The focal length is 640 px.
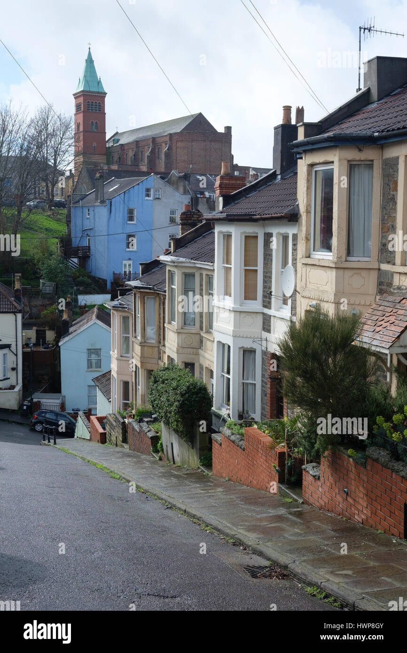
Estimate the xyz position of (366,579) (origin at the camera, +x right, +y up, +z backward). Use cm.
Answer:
(176, -274, -689)

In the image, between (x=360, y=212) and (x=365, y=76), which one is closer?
(x=360, y=212)

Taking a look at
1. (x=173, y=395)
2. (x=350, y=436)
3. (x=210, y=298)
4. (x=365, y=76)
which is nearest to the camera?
(x=350, y=436)

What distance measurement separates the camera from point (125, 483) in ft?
50.0

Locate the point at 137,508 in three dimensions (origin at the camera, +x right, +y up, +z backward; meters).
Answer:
(-1.21, -3.34, -11.70)

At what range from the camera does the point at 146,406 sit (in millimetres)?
26391

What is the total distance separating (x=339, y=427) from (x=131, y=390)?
2101 centimetres

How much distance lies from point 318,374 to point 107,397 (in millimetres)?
26744

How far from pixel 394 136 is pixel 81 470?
40.4ft

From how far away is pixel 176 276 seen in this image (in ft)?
69.1

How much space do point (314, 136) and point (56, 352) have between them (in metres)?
36.6

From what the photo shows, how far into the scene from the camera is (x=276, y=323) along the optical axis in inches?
599

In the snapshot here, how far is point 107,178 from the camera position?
221 ft

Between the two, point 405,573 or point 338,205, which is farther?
point 338,205

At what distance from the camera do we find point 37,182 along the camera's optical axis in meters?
66.8

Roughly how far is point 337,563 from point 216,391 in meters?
10.5

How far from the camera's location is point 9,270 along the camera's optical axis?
57906mm

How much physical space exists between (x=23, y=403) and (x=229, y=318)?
95.0 feet

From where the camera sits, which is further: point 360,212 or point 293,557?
point 360,212

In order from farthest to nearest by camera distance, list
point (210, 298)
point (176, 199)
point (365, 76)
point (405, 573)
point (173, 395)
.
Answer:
1. point (176, 199)
2. point (210, 298)
3. point (173, 395)
4. point (365, 76)
5. point (405, 573)

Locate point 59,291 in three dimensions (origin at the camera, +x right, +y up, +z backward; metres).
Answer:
(-12.24, 2.98, -54.41)

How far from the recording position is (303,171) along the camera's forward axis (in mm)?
12492

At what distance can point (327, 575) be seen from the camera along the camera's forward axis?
23.3 ft
